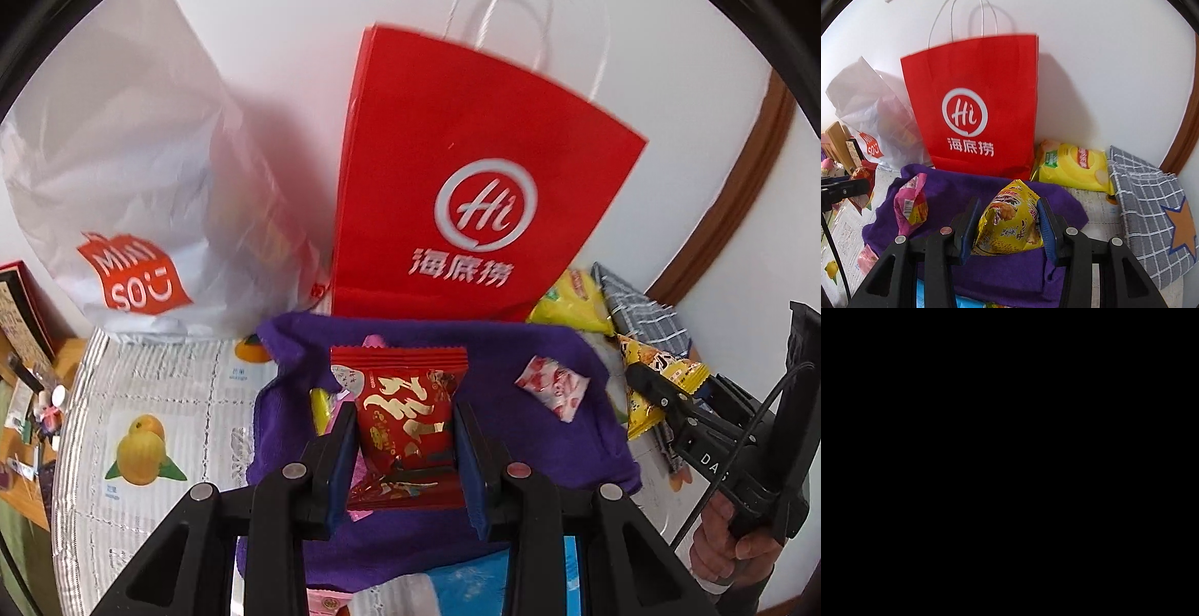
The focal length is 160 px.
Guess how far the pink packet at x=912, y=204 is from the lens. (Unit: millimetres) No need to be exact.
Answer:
~206 mm.
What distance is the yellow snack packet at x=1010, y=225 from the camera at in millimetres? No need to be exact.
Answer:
~87 mm.
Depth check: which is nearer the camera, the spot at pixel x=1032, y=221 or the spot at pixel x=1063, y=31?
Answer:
The spot at pixel x=1032, y=221.
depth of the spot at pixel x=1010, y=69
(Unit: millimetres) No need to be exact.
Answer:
~177 mm.
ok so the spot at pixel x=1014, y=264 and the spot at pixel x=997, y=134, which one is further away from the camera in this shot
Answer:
The spot at pixel x=997, y=134.
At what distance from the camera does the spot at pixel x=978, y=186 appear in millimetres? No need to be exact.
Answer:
~294 mm.
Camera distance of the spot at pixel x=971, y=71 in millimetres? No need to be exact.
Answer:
~189 mm.
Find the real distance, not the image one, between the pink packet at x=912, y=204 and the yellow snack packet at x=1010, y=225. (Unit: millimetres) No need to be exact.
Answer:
~200 mm.
